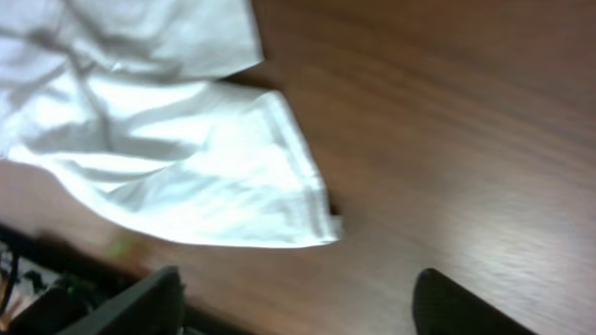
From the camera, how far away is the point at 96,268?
0.432 m

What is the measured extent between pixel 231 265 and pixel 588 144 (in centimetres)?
32.8

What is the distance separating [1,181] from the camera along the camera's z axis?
40.9 cm

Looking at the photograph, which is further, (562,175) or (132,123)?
(132,123)

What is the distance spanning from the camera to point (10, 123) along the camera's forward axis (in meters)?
0.362

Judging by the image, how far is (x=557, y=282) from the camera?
0.278 metres

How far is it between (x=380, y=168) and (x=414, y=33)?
105 millimetres

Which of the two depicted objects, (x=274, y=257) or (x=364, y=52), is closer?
(x=364, y=52)

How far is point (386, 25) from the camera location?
0.231 metres

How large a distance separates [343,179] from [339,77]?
8.7 centimetres

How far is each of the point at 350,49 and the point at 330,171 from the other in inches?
3.97

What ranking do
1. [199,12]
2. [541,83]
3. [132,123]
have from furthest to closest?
[132,123] → [199,12] → [541,83]

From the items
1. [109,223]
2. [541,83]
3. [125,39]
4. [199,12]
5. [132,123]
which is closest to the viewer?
[541,83]

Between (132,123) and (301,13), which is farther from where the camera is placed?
(132,123)

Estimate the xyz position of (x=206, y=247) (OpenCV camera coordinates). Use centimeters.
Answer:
(-9.9, 8.7, 36.4)

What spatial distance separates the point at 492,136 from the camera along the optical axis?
0.244 m

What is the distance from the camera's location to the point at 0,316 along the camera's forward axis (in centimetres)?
47.2

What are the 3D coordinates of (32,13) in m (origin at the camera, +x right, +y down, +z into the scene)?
(-0.240, -0.139, 0.298)

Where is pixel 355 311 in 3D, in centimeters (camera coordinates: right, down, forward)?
(5.9, 14.8, 34.7)

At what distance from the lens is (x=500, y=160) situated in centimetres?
24.9

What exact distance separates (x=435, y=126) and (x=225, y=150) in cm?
17.9

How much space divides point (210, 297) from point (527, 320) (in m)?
0.323

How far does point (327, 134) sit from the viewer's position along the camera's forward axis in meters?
0.275
